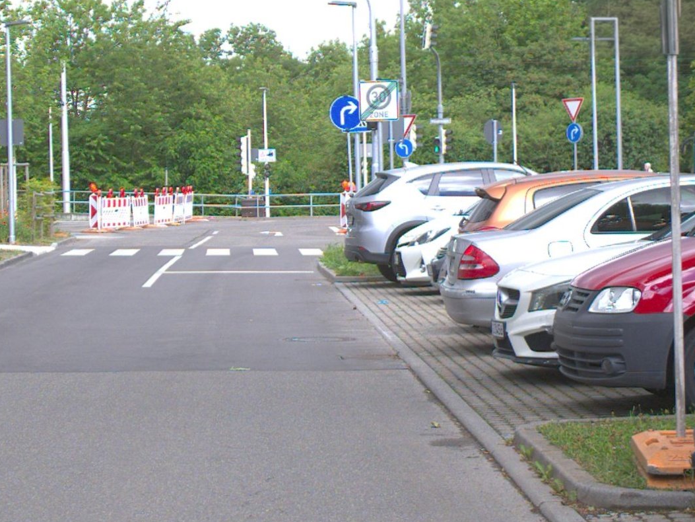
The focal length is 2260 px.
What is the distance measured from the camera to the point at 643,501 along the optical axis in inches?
408

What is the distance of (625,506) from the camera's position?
10.2 metres

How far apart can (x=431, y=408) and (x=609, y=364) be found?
221 centimetres

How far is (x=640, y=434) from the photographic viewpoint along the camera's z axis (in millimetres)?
12594

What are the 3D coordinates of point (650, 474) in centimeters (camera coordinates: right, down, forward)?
(145, 102, 1095)

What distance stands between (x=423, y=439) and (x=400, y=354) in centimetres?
631

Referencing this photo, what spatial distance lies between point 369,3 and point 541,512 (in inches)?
1391

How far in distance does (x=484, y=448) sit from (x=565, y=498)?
7.91ft

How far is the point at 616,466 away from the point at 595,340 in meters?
2.34

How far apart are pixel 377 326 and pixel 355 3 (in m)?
22.4

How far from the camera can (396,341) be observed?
21672 mm

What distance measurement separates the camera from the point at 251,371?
18386 mm

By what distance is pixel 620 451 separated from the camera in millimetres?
11880

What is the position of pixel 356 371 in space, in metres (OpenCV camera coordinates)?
(0.08, 0.89, 18.45)

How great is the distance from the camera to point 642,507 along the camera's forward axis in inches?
400

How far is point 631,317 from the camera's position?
13.7 metres

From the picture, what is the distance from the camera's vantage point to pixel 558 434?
42.2 feet

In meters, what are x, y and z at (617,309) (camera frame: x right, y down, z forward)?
(1.63, 0.29, 13.73)
